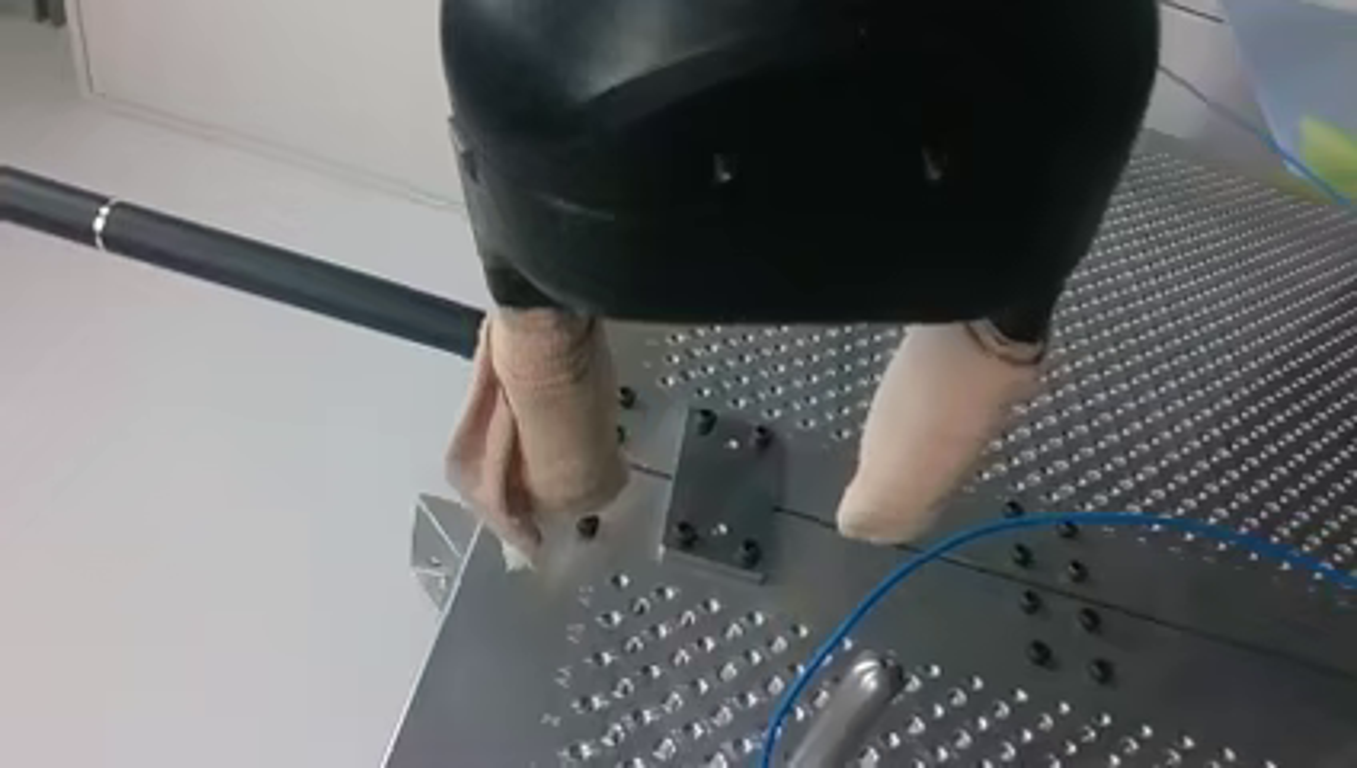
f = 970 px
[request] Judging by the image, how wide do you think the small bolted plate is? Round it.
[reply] The width of the small bolted plate is 6 cm.
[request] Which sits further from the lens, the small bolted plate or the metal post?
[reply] When the metal post and the small bolted plate are compared by camera distance, the farther is the small bolted plate.
